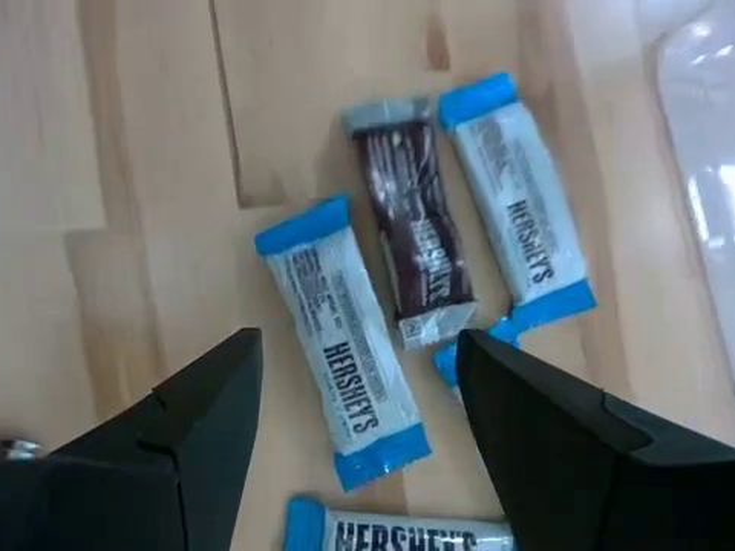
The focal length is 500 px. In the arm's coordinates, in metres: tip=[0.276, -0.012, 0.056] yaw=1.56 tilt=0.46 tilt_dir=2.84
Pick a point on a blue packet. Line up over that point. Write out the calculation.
Blue packet: at (307, 247)
Going straight down, the gripper lands at: (336, 342)
Error right in the image ≈ -0.010 m
Error up in the image ≈ 0.031 m
Image right, in the arm's axes = (cos(yaw), sin(yaw)) = (cos(1.56), sin(1.56)) = (0.011, 1.000)
Image up, in the arm's axes = (-sin(yaw), cos(yaw)) = (-1.000, 0.011)
Move = error right * image right + error up * image up = -0.010 * (0.011, 1.000) + 0.031 * (-1.000, 0.011) = (-0.031, -0.010) m
Goal = tip + move = (0.276, -0.012) + (-0.031, -0.010) = (0.245, -0.022) m
Distance to move = sqrt((-0.031)^2 + (-0.010)^2) = 0.033 m
Already lined up (within 0.02 m)? 0.033 >= 0.02, so no
